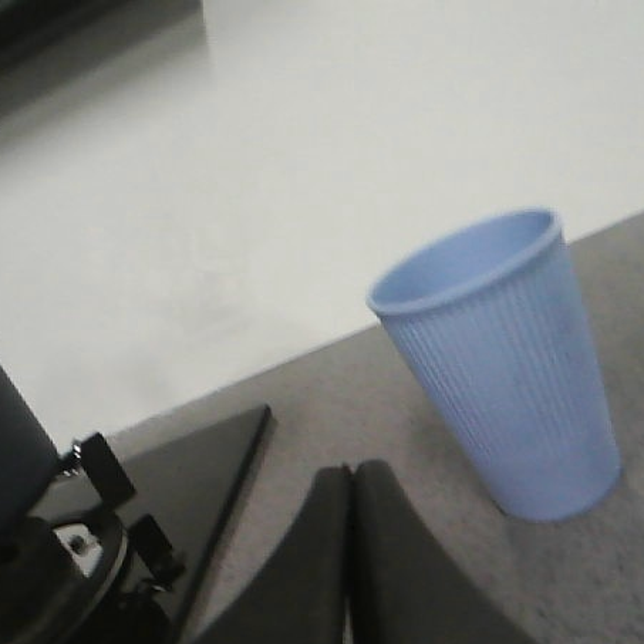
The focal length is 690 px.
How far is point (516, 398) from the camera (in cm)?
25.6
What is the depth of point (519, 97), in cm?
54.8
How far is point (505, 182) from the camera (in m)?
0.571
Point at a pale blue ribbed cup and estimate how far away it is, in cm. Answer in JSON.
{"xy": [482, 312], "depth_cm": 24.2}
